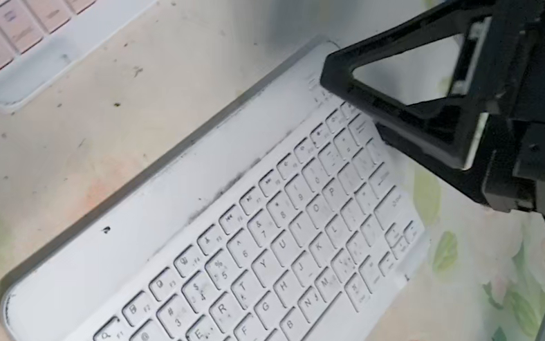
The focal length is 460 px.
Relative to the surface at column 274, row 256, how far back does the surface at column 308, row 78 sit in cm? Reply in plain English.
Relative to the surface at column 274, row 256, the surface at column 308, row 78 is further back by 3.8 cm.
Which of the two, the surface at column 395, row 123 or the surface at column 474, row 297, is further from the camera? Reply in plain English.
Of the surface at column 395, row 123 and the surface at column 474, row 297, the one farther from the camera is the surface at column 474, row 297.
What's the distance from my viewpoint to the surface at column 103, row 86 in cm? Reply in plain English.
The camera depth at the surface at column 103, row 86 is 20.4 cm.
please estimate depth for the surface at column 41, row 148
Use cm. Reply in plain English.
The surface at column 41, row 148 is at a depth of 18.0 cm.
